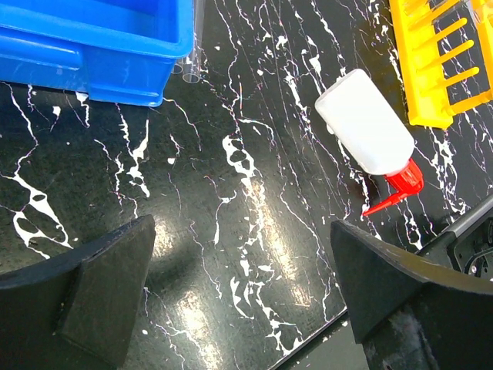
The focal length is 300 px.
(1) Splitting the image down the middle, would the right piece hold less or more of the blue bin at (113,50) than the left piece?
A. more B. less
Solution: B
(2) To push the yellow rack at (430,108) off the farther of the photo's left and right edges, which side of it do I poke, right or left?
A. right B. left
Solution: A
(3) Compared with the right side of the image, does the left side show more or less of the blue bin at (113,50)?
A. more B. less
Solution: A
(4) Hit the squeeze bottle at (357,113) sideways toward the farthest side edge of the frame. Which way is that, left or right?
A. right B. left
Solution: B
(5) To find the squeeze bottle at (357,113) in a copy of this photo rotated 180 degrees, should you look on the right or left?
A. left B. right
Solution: A
